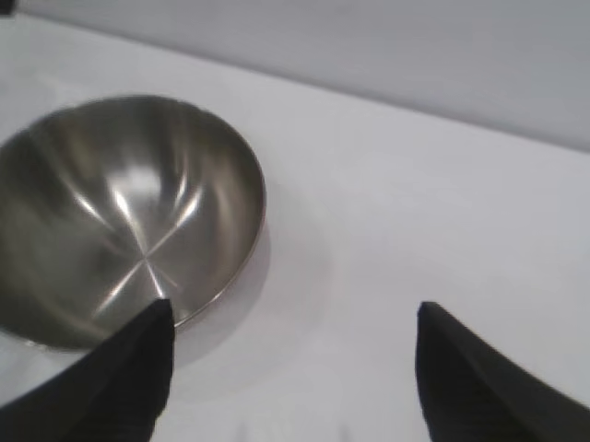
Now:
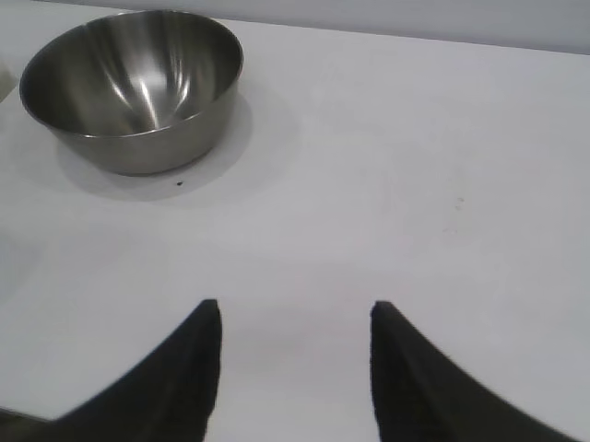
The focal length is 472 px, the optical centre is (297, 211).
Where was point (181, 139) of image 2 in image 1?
hidden
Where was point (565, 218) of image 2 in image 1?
out of view
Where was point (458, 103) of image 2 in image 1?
[523, 263]
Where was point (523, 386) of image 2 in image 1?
out of view
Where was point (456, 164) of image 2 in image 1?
hidden
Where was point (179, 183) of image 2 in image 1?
hidden
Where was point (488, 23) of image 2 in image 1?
[562, 124]
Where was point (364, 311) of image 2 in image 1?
out of view
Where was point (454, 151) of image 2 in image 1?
[518, 351]
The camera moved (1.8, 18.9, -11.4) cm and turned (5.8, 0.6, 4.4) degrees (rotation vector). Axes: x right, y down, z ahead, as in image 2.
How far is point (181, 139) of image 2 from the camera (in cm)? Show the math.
In image 1: hidden, so can't triangulate
Depth ≈ 40.0 cm
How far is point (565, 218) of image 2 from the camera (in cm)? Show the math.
In image 1: out of view, so can't triangulate
Depth ≈ 41.0 cm
